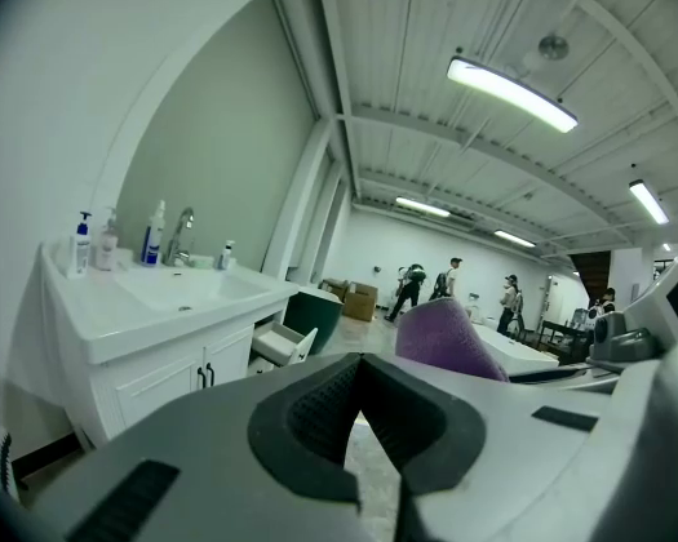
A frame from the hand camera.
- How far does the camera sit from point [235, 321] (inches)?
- I'd say 25.4 inches.
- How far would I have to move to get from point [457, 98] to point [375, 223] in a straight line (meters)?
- It's about 3.095 meters.
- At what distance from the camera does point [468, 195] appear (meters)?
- The camera is 3.152 meters from point [468, 195].
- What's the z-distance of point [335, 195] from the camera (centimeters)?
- About 375.6 centimeters.
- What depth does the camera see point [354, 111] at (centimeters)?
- I'd say 191.2 centimeters.
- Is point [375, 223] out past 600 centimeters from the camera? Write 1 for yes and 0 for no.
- 0
